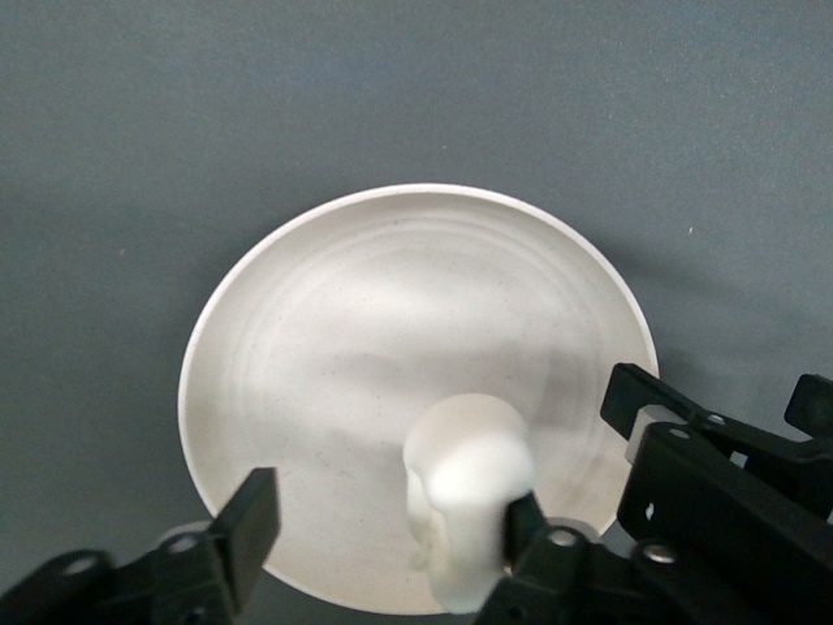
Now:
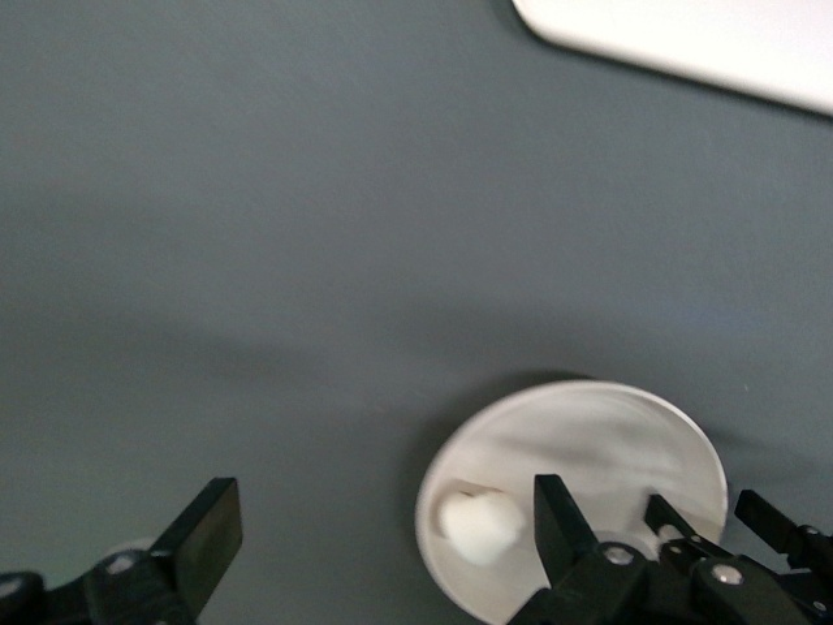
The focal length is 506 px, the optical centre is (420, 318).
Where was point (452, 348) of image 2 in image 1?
[233, 143]
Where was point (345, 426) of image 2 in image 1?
[76, 277]
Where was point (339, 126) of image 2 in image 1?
out of view
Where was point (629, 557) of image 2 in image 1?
on the gripper
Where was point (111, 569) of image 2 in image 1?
on the gripper
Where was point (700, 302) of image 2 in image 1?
[622, 77]
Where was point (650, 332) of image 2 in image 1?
[544, 126]
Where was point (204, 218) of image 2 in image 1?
out of view
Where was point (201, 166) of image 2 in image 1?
out of view
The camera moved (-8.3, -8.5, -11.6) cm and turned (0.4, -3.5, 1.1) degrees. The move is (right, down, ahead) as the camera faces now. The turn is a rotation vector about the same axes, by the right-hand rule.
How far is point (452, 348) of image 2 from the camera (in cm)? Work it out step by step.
Match in image 1: (233, 143)
Lens distortion: small
Without the rotation = (233, 143) rotated by (-0.4, 3.5, -1.1) degrees = (265, 154)
Disparity in y = 154 - 348 = -194 px
Pixels from centre = 154 - 318 = -164 px
Depth = (focal length * move down - pixels from centre * move ahead) / disparity = (506 * (-8.5) - (-164) * (-11.6)) / (-194) = (-4301 - 1902.4) / (-194) = -6203.4 / (-194) = 32.0 cm
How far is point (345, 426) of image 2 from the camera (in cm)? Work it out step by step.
Match in image 1: (76, 277)
Lens distortion: small
Without the rotation = (76, 277) rotated by (-0.4, 3.5, -1.1) degrees = (119, 288)
Disparity in x = 119 - 345 = -226 px
Pixels from centre = 119 - 420 = -301 px
Depth = (focal length * move right - pixels from centre * move ahead) / disparity = (506 * (-8.3) - (-301) * (-11.6)) / (-226) = (-4199.8 - 3491.6) / (-226) = -7691.4 / (-226) = 34.0 cm
